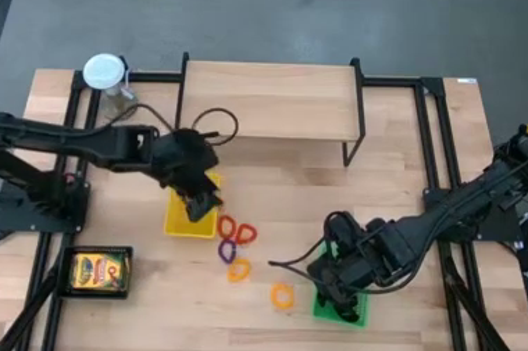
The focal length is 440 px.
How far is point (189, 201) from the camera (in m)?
0.821
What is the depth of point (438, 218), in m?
0.664
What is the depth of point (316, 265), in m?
0.814
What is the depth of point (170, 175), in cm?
81.4
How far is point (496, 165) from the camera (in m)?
0.642
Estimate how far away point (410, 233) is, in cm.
67.1
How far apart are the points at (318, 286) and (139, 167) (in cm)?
39.0
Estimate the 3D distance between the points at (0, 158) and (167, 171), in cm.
29.4
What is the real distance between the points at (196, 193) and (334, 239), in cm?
26.4
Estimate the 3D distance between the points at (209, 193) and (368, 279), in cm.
31.2
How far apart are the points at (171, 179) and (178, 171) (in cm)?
2.0
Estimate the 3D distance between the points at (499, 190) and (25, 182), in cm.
81.3
